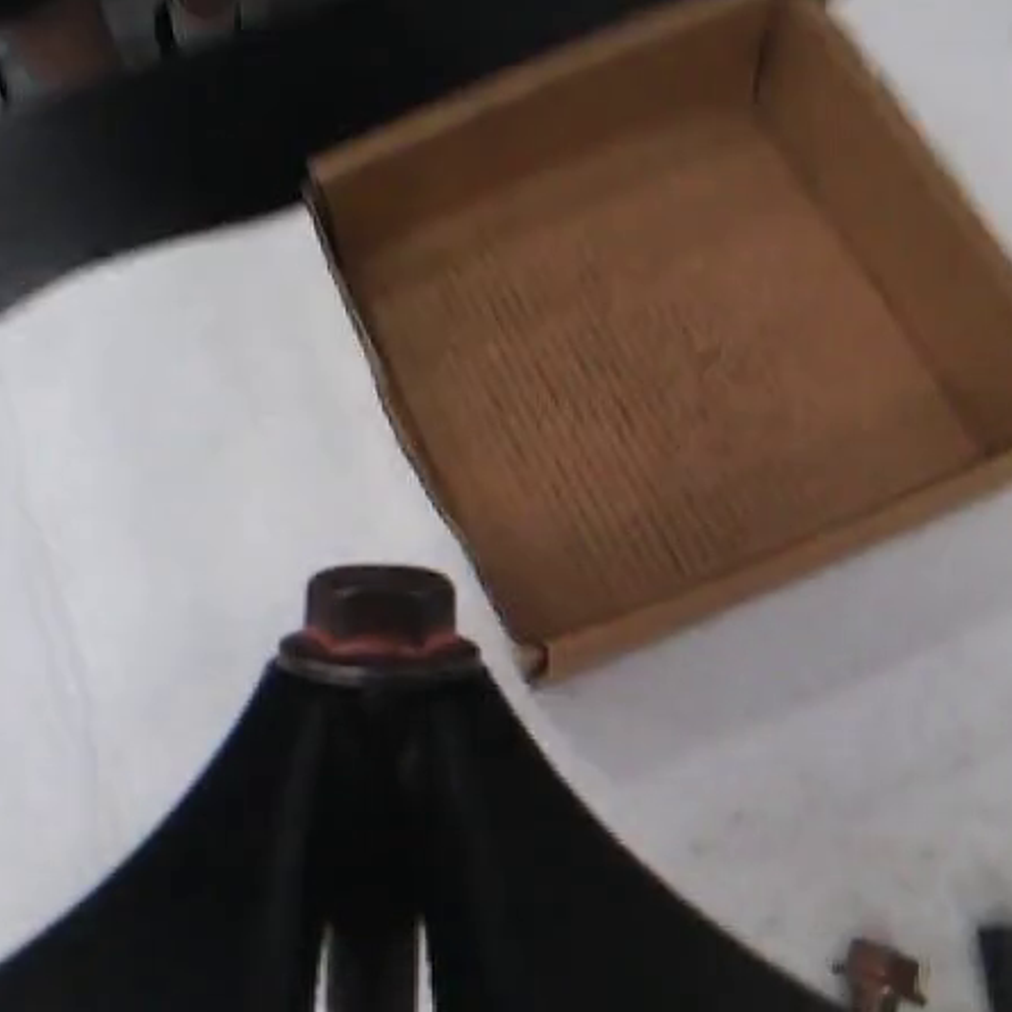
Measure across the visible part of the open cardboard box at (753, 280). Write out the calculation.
Physical size ≈ 19.6 cm
Endpoints: (400, 438), (959, 188)
Size in the image = √((959 - 400)² + (438 - 188)²) = 612 px
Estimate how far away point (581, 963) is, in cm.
6.5
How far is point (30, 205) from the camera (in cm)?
42.9
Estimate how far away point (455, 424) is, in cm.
38.5
